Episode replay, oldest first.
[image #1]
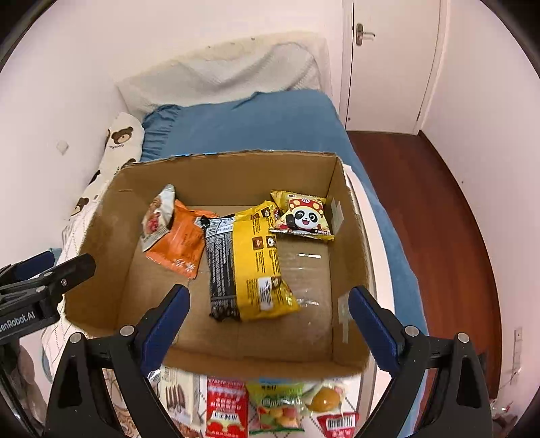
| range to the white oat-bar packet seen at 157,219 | 26.9 centimetres |
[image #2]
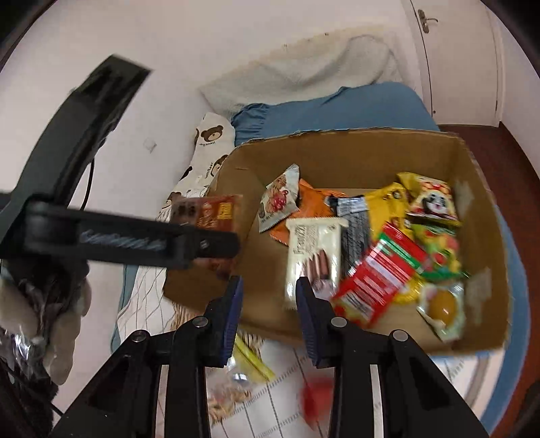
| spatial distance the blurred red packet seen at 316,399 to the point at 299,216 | 23.7 centimetres |
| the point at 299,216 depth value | 27.1 centimetres |
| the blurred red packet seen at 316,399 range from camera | 17.6 centimetres |
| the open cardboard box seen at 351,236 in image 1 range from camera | 20.4 centimetres |
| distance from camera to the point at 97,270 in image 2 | 76.0 centimetres |
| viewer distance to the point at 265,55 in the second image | 104.4 centimetres |
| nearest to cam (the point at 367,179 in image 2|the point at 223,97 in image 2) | the point at 367,179 in image 2 |
